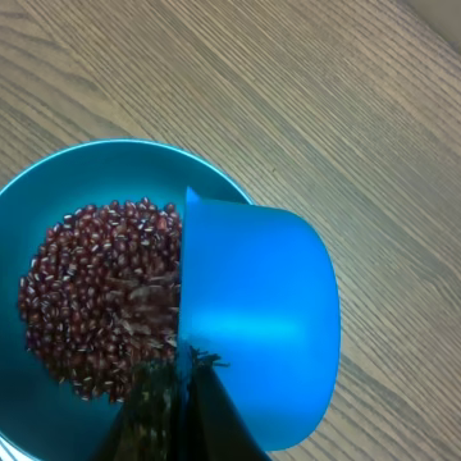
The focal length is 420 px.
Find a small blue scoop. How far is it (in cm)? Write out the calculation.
Position in the image: (259, 286)
Edges: (179, 318), (339, 324)
Apparent size = sqrt((339 - 179)^2 + (324 - 318)^2) = 160 px
True size: about 4.1 cm
Depth = focal length * true size / apparent size = 420 * 4.1 / 160 = 10.8 cm
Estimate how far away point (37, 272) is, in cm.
25.2
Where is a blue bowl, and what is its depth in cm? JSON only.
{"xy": [54, 424], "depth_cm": 22.3}
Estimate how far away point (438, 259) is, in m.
0.328
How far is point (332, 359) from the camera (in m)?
0.103
